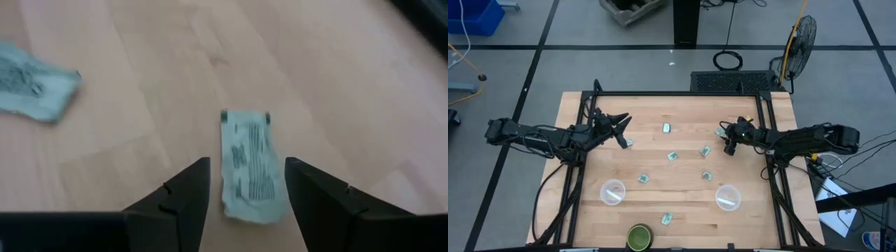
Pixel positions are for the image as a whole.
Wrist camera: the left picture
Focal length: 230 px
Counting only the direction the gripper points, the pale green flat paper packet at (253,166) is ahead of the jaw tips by 1.0 centimeters.
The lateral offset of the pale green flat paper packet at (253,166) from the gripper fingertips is 0.4 centimeters to the right.
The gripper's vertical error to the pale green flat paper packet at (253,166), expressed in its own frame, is 0.6 centimeters down.
